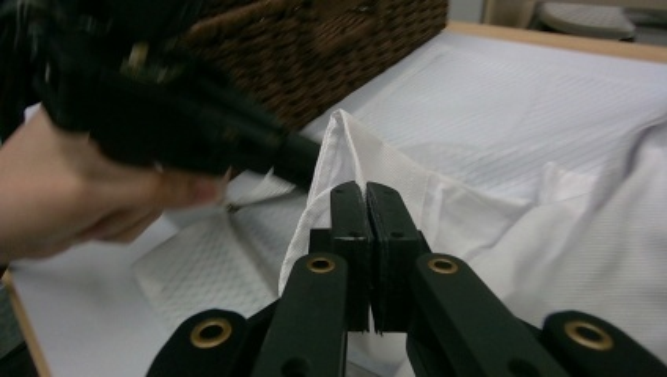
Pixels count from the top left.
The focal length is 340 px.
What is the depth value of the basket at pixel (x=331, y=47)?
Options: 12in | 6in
12in

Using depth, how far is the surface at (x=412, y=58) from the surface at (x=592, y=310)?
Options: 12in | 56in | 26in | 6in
12in

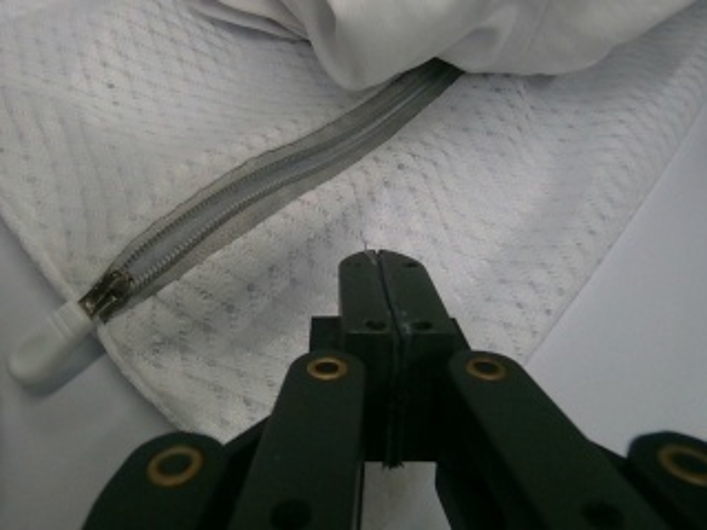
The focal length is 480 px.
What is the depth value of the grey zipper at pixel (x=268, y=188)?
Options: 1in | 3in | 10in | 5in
5in

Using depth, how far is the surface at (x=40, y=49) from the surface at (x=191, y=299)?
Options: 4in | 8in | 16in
4in

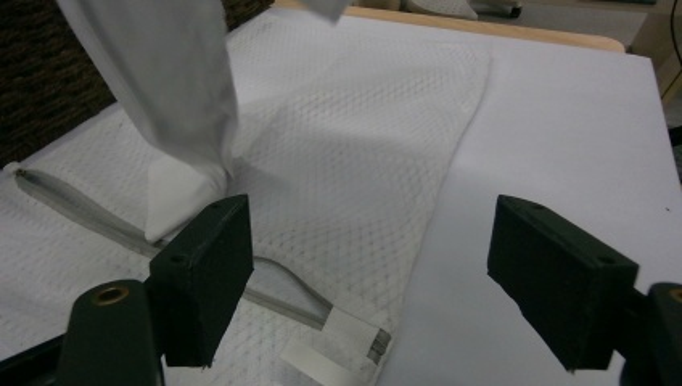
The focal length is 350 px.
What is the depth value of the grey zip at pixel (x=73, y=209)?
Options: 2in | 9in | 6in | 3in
9in

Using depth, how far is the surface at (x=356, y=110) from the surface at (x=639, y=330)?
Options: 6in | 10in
10in

